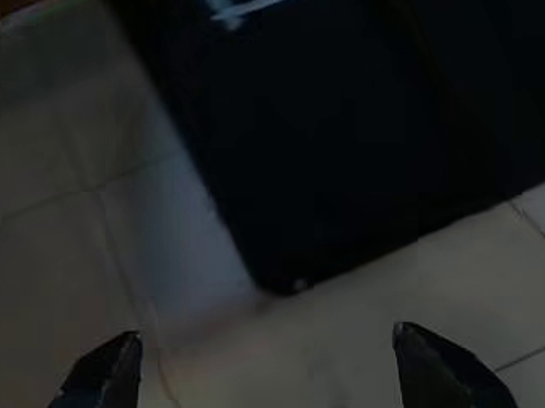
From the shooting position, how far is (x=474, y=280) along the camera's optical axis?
0.888m

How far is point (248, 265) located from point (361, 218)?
175mm

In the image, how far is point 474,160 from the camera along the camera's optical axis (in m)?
0.998

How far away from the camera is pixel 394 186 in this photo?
38.73 inches

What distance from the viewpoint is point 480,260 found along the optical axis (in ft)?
2.971

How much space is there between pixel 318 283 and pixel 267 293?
0.069 meters

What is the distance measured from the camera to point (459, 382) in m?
0.088

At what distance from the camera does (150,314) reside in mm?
898

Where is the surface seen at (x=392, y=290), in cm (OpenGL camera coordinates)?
(15.8, -11.5, -88.7)

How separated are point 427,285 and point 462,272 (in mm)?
51

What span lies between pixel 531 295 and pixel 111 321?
55.4 cm

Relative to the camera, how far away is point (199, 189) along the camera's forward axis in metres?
1.021

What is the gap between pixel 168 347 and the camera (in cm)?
86.6

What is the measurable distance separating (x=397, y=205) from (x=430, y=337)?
2.857 feet

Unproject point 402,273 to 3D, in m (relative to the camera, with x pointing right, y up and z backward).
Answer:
(0.172, -0.095, -0.900)

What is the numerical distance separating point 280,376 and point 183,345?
0.139 meters

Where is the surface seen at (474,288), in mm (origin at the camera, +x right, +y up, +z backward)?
(261, -112, -881)

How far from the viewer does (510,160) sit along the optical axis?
3.253 ft
